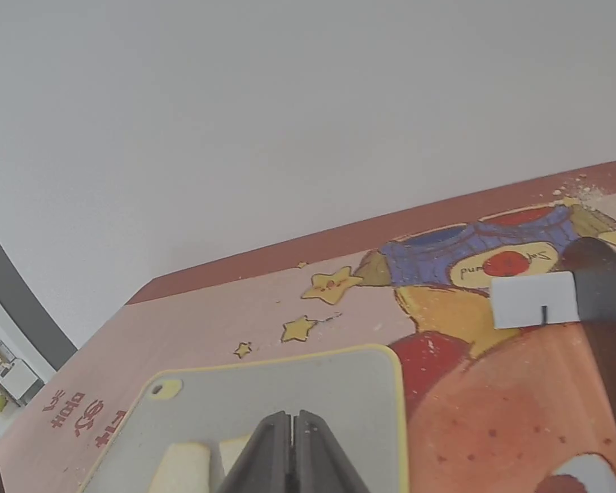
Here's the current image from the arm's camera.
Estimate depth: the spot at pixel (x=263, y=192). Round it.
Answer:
Approximately 45 centimetres.
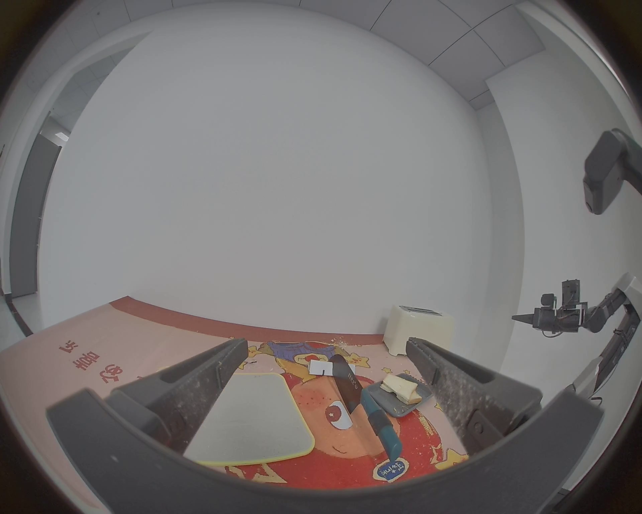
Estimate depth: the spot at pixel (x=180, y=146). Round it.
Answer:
Approximately 47 centimetres.
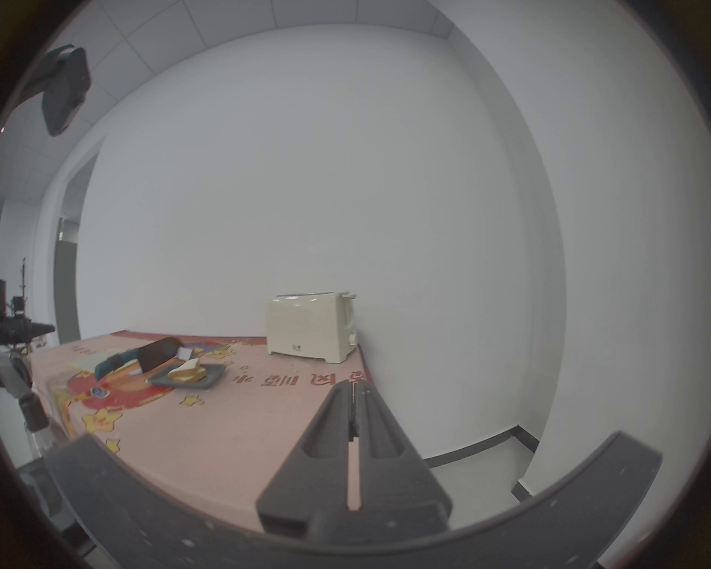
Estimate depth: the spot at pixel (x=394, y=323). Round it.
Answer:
Approximately 68 centimetres.
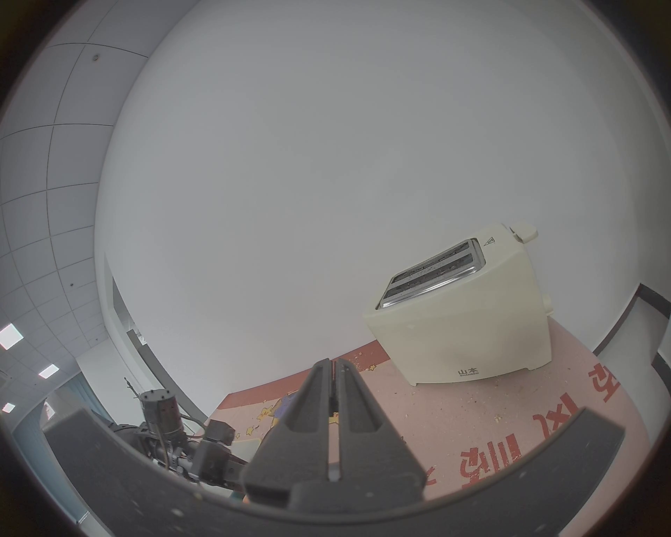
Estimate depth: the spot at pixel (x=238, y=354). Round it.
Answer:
Approximately 63 centimetres.
